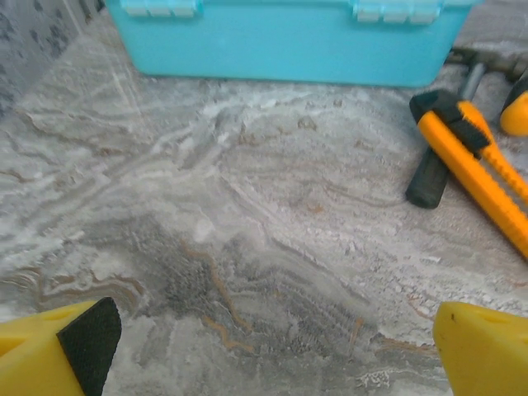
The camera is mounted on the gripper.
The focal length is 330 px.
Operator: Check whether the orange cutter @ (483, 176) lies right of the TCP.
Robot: yes
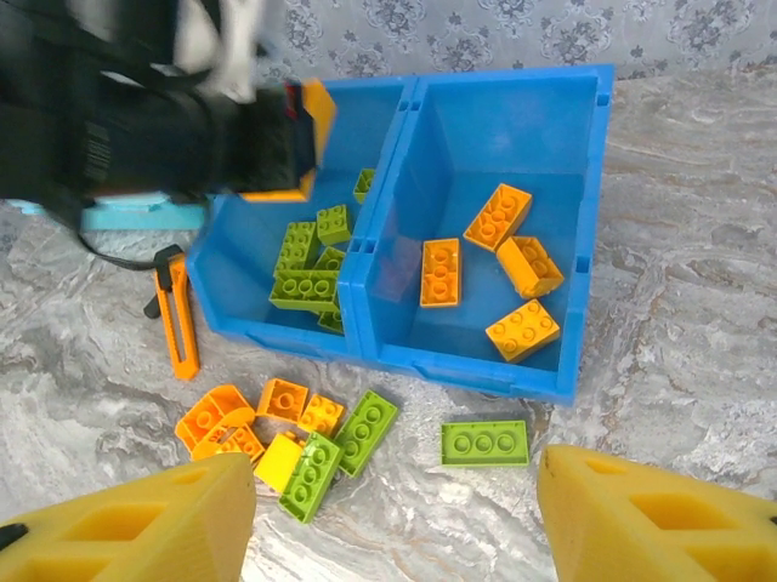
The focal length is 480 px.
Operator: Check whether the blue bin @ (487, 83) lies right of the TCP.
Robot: yes
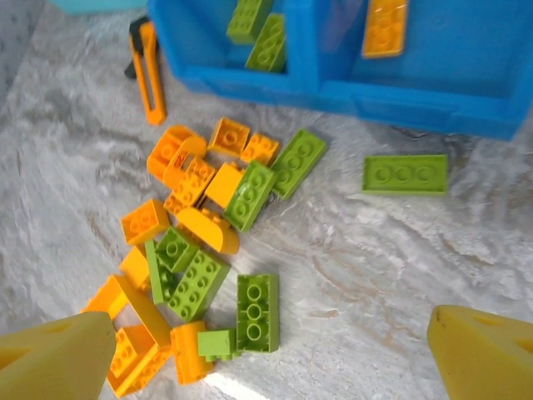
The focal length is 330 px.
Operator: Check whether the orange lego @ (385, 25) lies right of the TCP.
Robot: yes
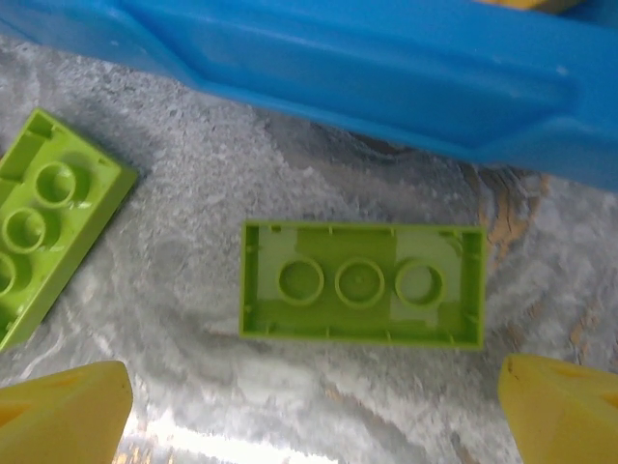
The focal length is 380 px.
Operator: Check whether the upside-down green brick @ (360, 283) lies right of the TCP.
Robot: yes
